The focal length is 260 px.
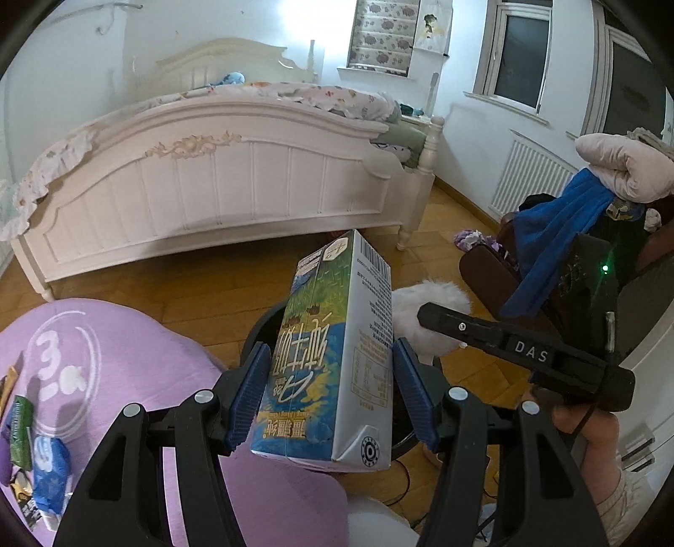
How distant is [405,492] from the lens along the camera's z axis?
1.671 ft

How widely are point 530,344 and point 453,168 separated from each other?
2.26 meters

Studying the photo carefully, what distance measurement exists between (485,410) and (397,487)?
2.306ft

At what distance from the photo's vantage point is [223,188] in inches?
31.44

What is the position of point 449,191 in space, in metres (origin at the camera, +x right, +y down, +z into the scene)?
(1.042, -0.797, 2.025)

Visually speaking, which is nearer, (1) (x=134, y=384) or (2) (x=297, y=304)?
(2) (x=297, y=304)

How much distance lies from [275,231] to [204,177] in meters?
0.36

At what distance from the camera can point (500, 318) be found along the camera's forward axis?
0.95 metres

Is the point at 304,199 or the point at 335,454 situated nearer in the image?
the point at 335,454

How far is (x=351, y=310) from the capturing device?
0.343ft

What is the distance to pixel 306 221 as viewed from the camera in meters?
1.02

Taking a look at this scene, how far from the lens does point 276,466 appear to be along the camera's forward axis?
0.451 ft

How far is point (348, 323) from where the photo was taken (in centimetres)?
9.9

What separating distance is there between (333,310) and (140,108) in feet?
2.85

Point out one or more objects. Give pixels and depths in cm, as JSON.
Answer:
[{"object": "black trash bin", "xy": [259, 333], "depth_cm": 33.8}, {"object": "white bed", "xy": [219, 177], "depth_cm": 76.6}, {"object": "blue-green milk carton", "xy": [333, 354], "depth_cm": 9.2}, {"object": "purple round cloth", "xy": [118, 358], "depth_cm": 16.9}, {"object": "fluffy ball", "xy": [437, 294], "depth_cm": 19.1}]

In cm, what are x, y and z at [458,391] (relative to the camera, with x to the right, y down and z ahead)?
(4.2, 3.6, 7.2)

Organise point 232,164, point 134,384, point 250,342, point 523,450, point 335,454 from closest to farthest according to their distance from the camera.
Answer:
point 523,450, point 335,454, point 134,384, point 250,342, point 232,164

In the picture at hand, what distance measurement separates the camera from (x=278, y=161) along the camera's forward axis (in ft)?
2.64
